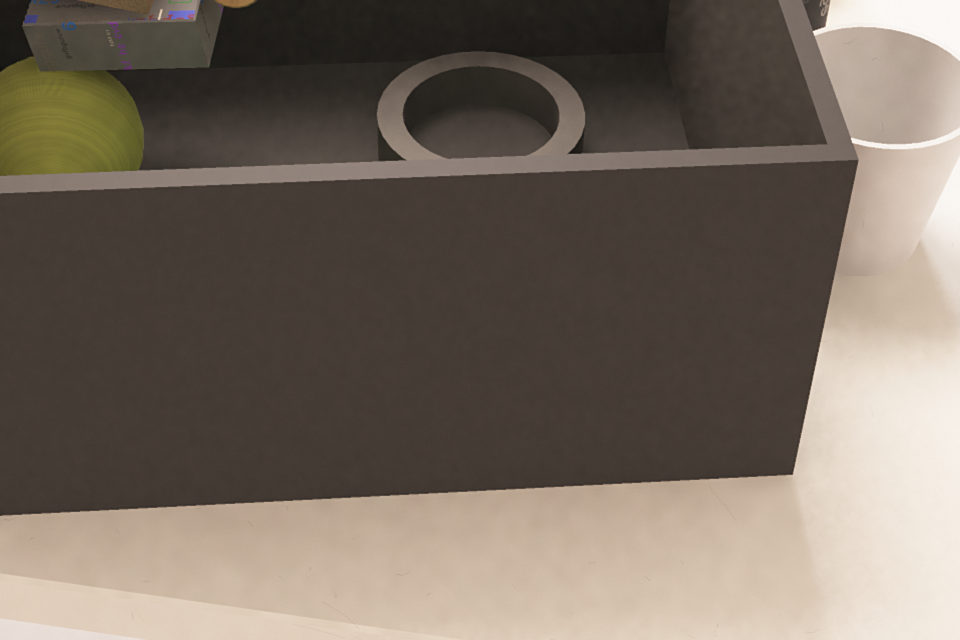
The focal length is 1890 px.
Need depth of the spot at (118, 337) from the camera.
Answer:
69.9 cm.
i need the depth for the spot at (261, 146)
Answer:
93.0 cm.
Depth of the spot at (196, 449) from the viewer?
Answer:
74.6 cm.
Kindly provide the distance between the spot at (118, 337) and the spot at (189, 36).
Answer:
17.4 cm.
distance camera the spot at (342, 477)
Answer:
76.5 cm.
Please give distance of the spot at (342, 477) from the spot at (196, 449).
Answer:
6.1 cm.
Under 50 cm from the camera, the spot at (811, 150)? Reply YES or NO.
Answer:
NO.
